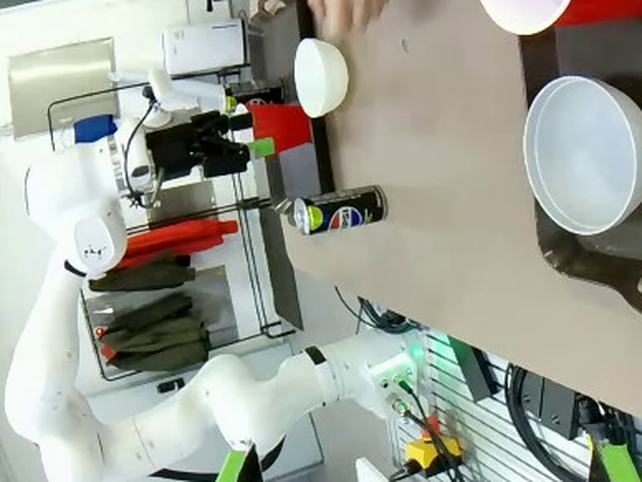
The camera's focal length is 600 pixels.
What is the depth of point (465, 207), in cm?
64.2
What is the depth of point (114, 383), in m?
4.06
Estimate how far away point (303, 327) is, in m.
4.18
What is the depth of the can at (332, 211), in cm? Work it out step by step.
Real size ≈ 12.6 cm
Edge pixels: (292, 218), (384, 202)
Size in the image = sqrt((384 - 292)^2 + (218 - 202)^2) = 93 px
Depth = focal length * real size / size in the image = 600 * 12.6 / 93 = 81.3 cm
